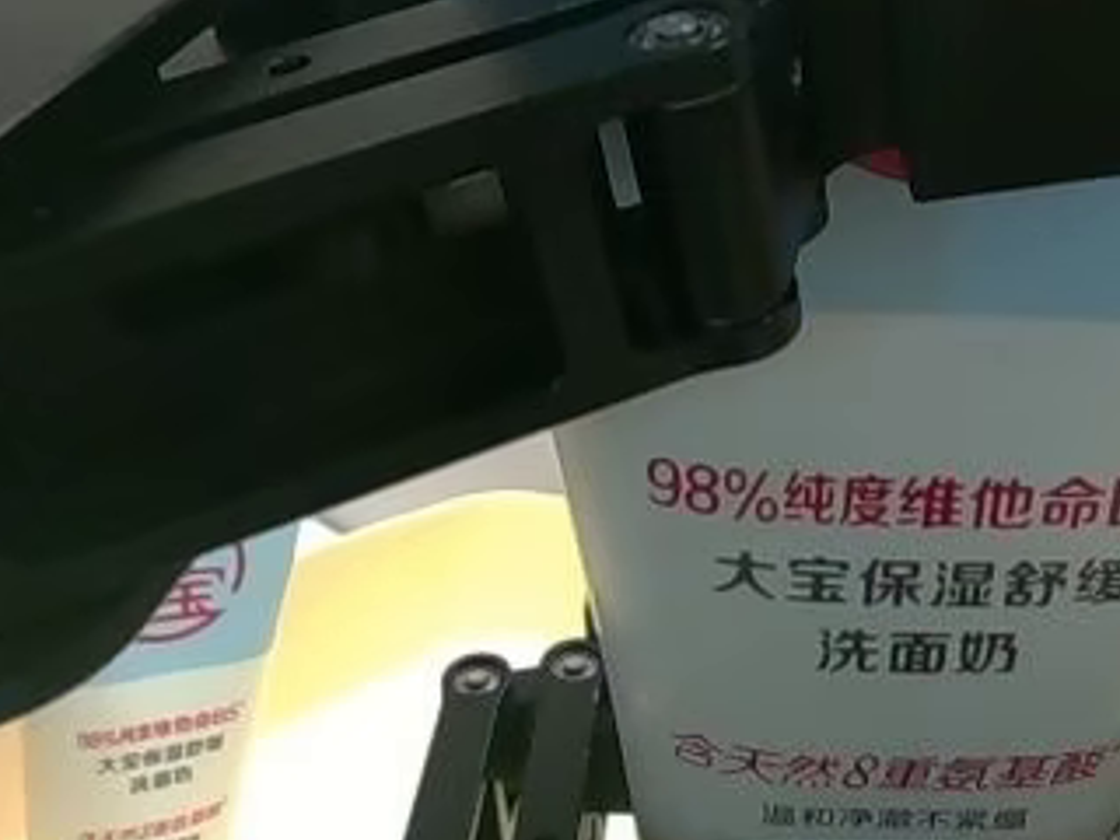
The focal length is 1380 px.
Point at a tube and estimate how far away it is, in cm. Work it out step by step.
Location: (134, 761)
Edges: (27, 749), (236, 792)
Size in the image = sqrt((236 - 27)^2 + (792 - 749)^2) = 213 px
Real size ≈ 5.4 cm
Distance from the camera = focal length * real size / size in the image = 1380 * 5.4 / 213 = 35.0 cm
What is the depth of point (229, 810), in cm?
38.0
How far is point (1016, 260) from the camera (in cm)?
8.8
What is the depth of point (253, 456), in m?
0.074
